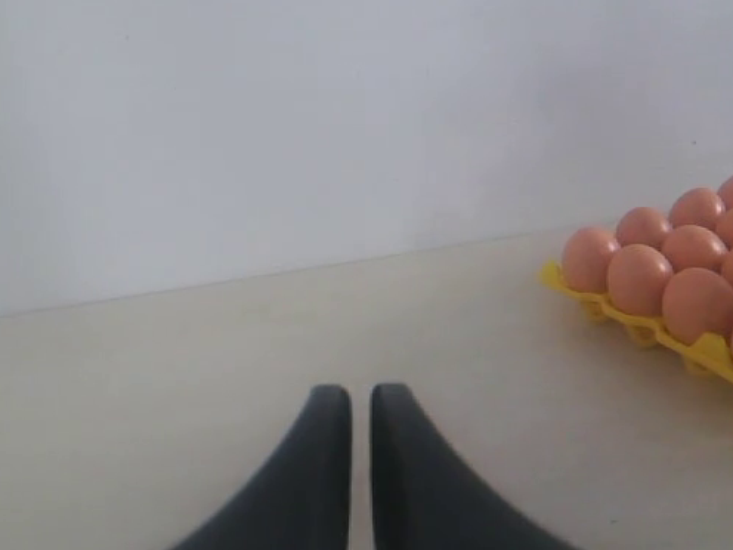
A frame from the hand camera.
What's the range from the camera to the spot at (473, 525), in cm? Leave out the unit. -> 7.5
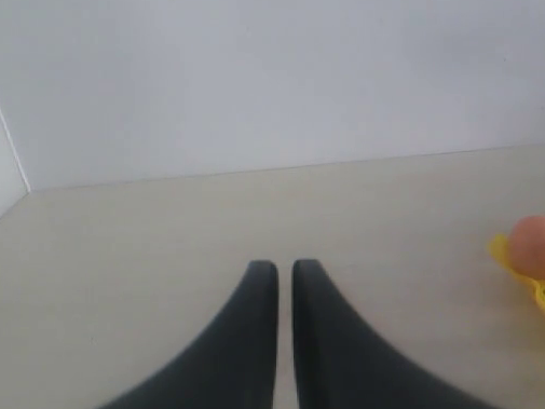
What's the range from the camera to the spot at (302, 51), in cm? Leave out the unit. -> 59.1
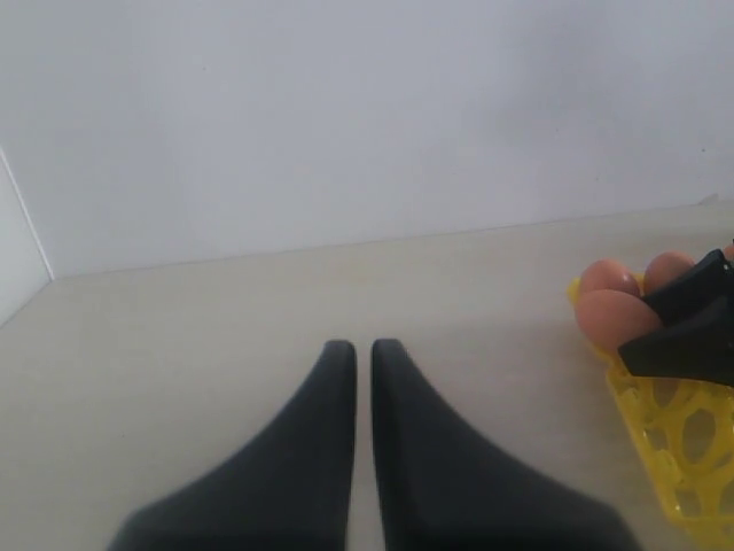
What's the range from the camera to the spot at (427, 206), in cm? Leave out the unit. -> 65.0
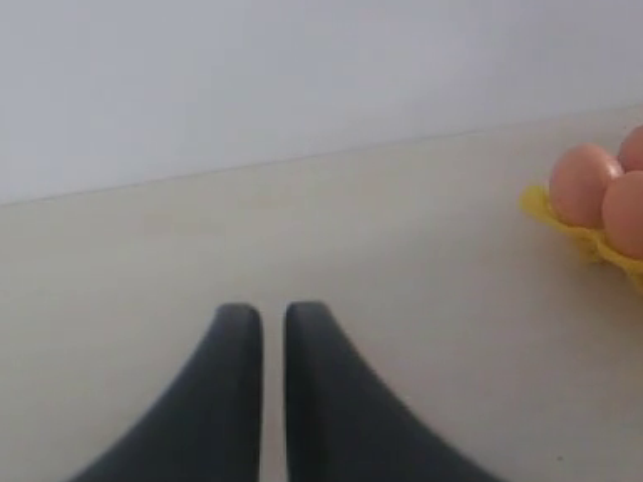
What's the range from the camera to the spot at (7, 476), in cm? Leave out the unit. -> 39.2
